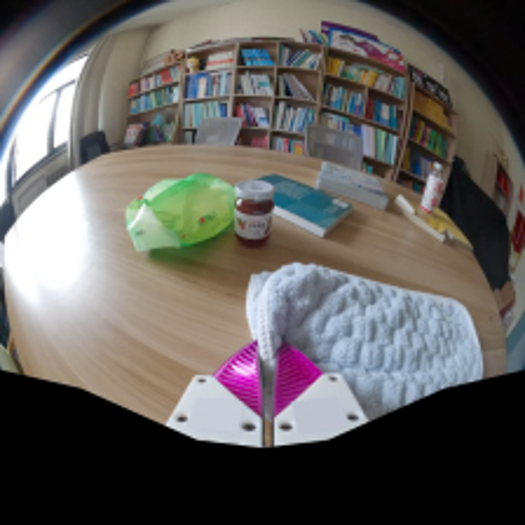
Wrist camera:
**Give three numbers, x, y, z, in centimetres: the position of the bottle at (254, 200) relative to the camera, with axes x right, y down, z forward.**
(-1.2, -8.4, 27.2)

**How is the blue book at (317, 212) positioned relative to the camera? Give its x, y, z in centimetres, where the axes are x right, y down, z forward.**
(11.0, -10.1, 39.7)

